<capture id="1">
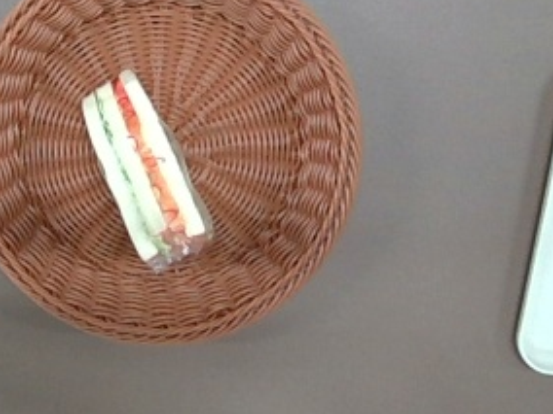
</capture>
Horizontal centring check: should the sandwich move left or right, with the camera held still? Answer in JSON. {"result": "right"}
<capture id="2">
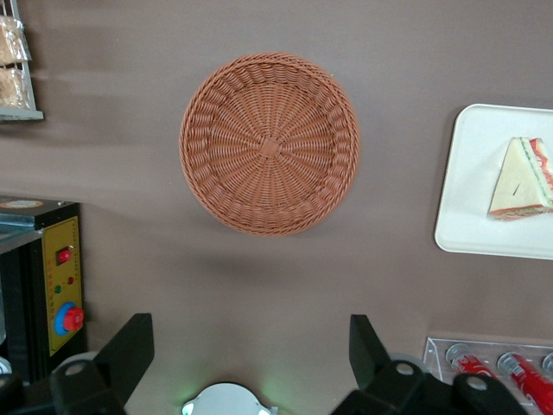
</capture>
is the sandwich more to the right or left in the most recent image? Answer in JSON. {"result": "right"}
